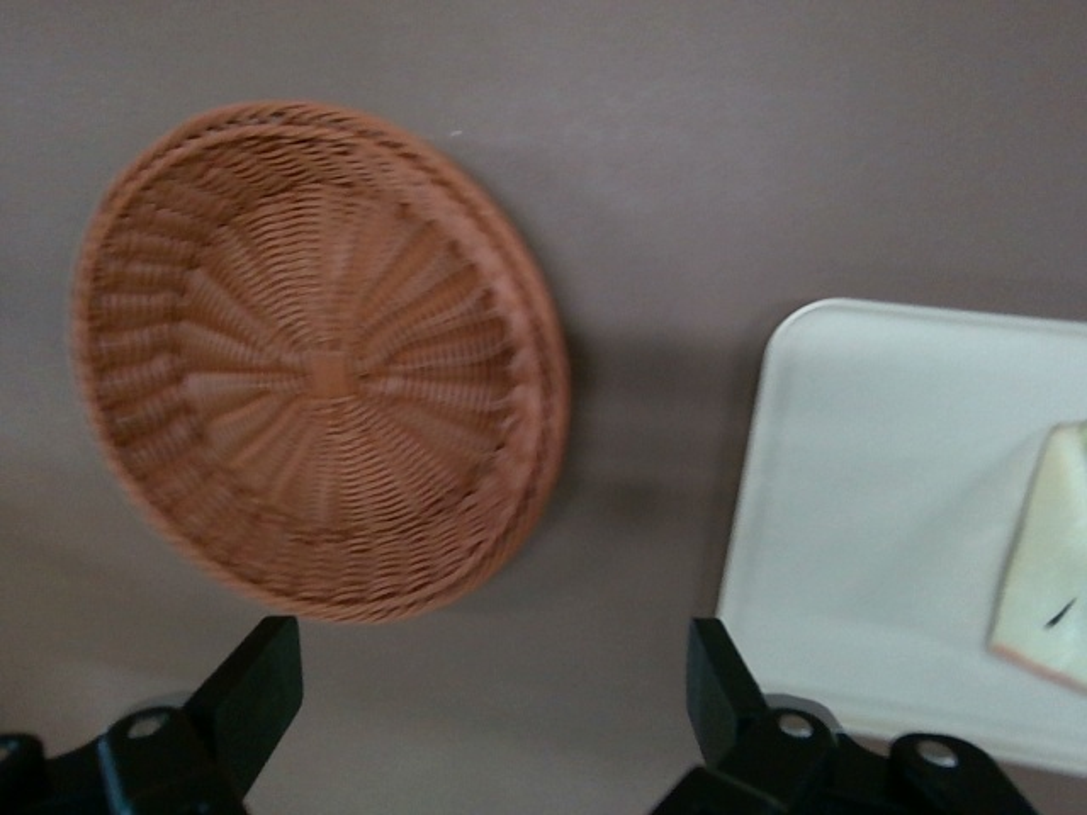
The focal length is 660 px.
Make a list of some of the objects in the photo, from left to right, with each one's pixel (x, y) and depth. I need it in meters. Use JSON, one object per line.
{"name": "brown wicker basket", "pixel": [316, 355], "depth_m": 0.401}
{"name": "white plastic tray", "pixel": [890, 460], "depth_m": 0.374}

